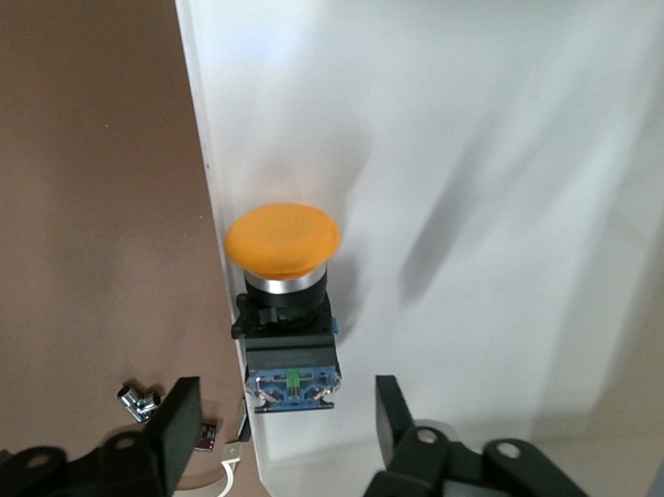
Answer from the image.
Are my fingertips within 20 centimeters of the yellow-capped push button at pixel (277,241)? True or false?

true

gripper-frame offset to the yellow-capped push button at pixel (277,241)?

1.0 centimeters to the left; 4.9 centimeters up; 7.9 centimeters forward

